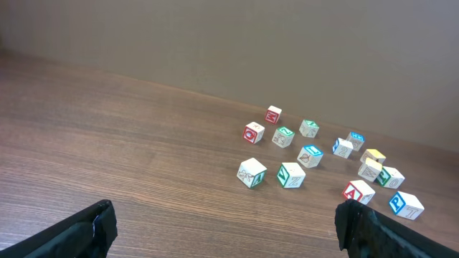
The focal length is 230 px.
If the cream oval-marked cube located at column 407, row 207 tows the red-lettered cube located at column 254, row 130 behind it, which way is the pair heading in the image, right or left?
Right

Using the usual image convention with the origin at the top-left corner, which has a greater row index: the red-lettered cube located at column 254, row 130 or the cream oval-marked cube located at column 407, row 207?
The cream oval-marked cube

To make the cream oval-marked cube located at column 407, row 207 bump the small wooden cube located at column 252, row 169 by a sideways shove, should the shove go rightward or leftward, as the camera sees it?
Leftward

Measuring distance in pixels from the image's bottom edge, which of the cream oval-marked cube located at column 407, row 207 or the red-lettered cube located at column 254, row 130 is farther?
The red-lettered cube

